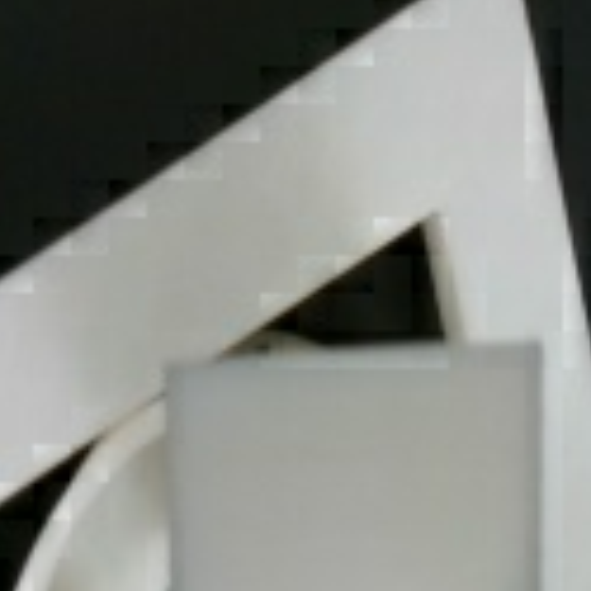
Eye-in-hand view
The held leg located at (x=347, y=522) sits 76 millimetres from the camera.
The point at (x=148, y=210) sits 130 millimetres from the camera.
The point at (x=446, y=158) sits 129 millimetres from the camera.
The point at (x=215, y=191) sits 129 millimetres from the camera.
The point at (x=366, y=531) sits 76 millimetres from the camera.
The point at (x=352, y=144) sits 129 millimetres from the camera.
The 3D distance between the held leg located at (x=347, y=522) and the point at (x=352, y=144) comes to 60 millimetres.
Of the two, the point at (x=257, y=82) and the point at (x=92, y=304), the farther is the point at (x=257, y=82).
